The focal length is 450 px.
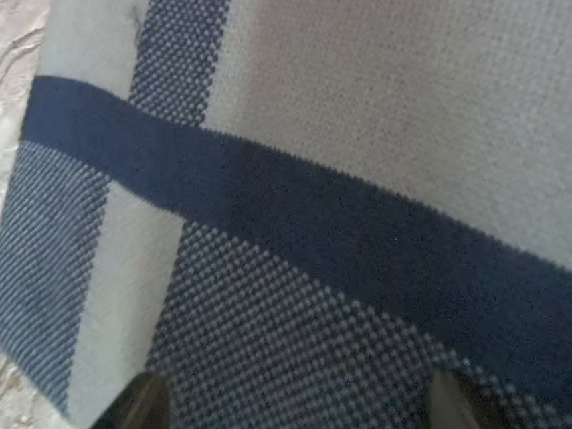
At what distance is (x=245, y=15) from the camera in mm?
105

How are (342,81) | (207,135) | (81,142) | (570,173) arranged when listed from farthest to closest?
(81,142)
(207,135)
(342,81)
(570,173)

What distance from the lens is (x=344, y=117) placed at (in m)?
0.093

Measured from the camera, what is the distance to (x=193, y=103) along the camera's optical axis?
11.5 centimetres

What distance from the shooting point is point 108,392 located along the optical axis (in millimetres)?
132

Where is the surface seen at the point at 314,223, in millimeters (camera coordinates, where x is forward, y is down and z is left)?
(98, 1, -6)

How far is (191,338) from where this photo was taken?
115mm

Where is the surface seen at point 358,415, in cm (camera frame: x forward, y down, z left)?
(9.4, 3.6, -1.4)

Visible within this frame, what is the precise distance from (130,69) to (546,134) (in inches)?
4.27

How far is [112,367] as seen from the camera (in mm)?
131

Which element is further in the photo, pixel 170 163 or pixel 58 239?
pixel 58 239

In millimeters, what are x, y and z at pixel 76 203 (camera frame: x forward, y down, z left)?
(143, -4, 64)

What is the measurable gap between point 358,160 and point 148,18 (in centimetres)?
7.5

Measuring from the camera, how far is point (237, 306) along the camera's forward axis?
0.356ft

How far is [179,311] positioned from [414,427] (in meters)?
0.060

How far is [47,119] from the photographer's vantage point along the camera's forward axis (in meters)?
0.152

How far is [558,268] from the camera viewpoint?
2.91 inches

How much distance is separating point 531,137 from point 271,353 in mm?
67

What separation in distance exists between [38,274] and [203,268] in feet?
0.237

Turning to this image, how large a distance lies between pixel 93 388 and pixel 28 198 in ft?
0.212

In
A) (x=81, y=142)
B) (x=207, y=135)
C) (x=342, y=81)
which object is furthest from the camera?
(x=81, y=142)

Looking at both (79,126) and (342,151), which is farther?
(79,126)

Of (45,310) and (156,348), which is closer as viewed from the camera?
(156,348)
